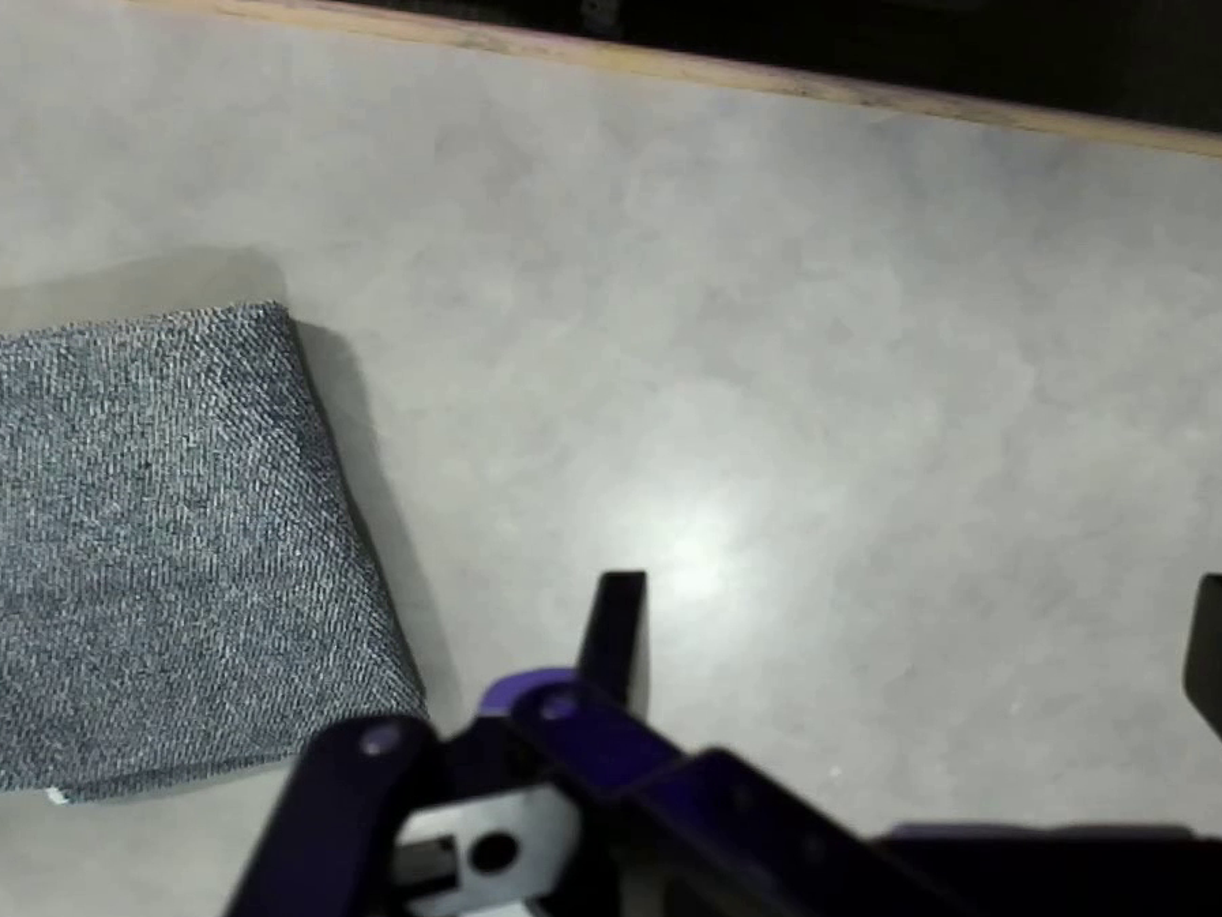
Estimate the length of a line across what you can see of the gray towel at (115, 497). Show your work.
Actual size ≈ 24.6 cm
Edges: (57, 328), (211, 774)
Size in pixels = √((211 - 57)² + (774 - 328)²) = 472 px
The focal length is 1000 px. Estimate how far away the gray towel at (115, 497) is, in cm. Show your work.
Distance from the camera = focal length × actual size / size in pixels = 1000 × 24.6 / 472 = 52.1 cm
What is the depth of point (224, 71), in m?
0.456
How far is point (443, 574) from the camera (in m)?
0.558
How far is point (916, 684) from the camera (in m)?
0.629
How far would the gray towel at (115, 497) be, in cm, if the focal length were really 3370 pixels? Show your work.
Distance from the camera = focal length × actual size / size in pixels = 3370 × 24.6 / 472 = 175.6 cm
